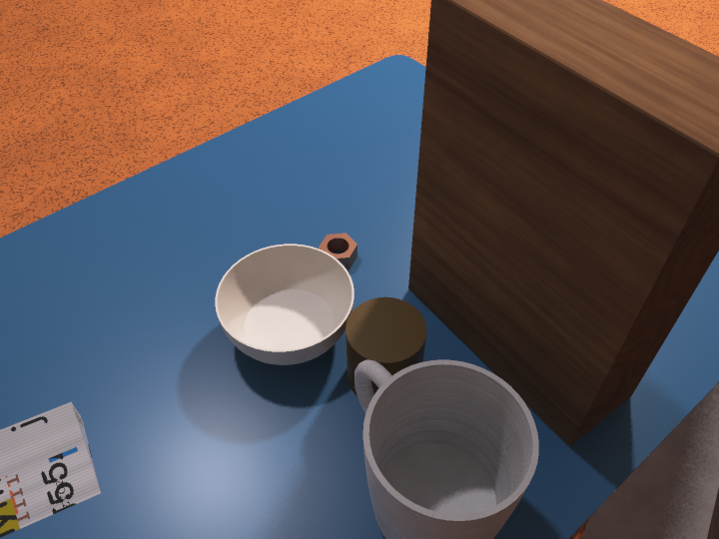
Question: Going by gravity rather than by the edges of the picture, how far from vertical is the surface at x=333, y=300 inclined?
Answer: 40°

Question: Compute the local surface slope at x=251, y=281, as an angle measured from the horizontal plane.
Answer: 63°

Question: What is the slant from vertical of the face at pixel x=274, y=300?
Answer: 90°

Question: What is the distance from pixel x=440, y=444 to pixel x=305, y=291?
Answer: 5.8 inches

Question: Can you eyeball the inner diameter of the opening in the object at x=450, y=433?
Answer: 3.1 inches

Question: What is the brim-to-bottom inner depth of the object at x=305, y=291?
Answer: 1.3 inches

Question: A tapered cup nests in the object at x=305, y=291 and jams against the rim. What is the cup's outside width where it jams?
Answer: 3.5 inches

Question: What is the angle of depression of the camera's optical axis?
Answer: 49°

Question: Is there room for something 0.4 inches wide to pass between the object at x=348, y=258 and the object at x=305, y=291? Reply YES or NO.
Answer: YES

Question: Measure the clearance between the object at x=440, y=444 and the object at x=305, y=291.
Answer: 1.4 inches

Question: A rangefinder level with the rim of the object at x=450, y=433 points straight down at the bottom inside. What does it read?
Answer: 3.1 inches

